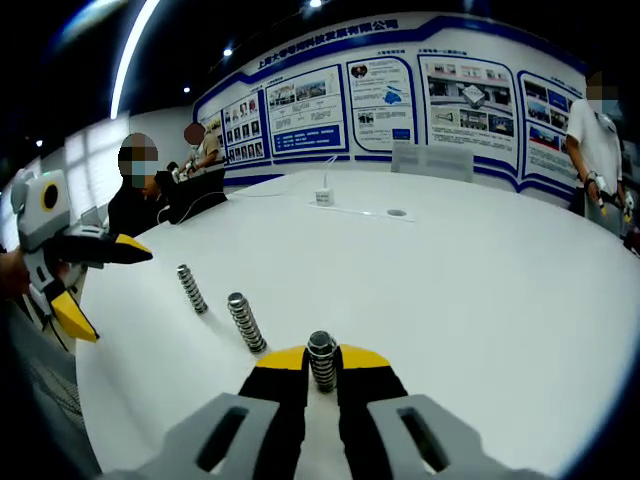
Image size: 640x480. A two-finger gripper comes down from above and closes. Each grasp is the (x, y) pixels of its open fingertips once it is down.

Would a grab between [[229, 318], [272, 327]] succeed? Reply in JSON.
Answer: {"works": true}

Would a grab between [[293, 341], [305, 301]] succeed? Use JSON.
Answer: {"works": false, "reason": "misses"}

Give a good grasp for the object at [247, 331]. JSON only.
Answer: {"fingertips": [[226, 323], [270, 329]]}

